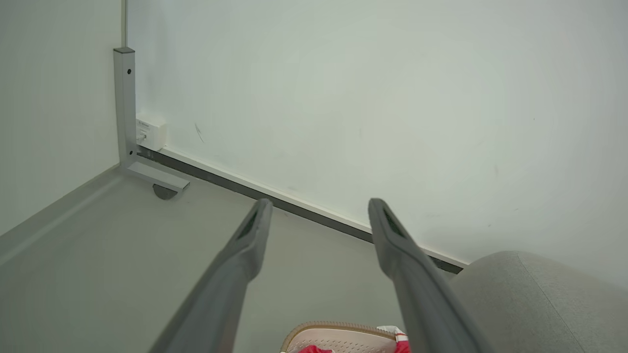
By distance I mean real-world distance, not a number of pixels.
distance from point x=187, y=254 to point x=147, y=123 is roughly 16.1 inches
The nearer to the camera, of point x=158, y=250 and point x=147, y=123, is point x=158, y=250.
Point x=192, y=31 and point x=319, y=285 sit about 29.9 inches from each other.
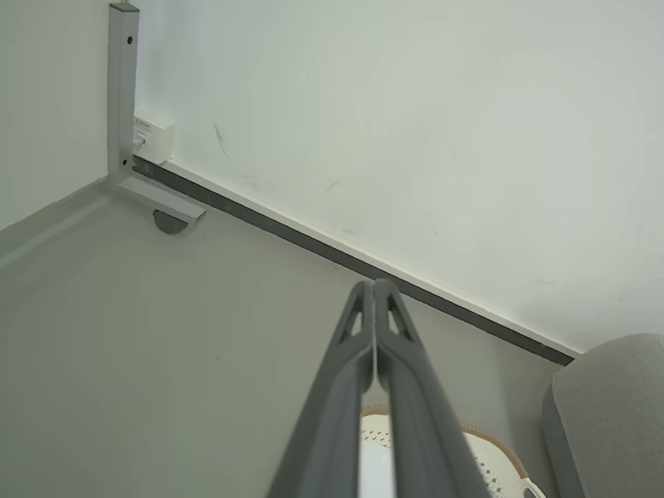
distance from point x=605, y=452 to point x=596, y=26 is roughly 27.6 inches
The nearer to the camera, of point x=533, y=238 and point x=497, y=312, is point x=533, y=238.
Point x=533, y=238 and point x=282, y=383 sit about 24.1 inches from each other.
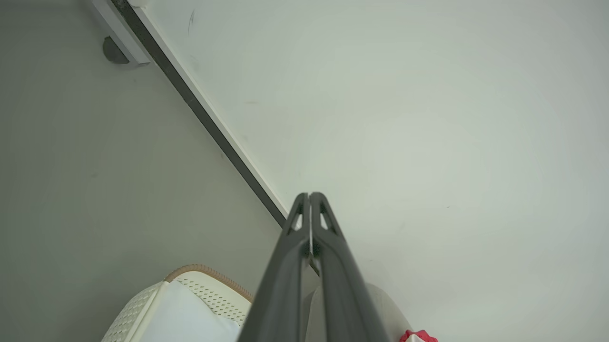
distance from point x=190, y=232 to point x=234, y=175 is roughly 10.8 inches
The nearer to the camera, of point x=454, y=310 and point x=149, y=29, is point x=149, y=29.
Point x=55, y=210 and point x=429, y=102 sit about 33.0 inches from each other.
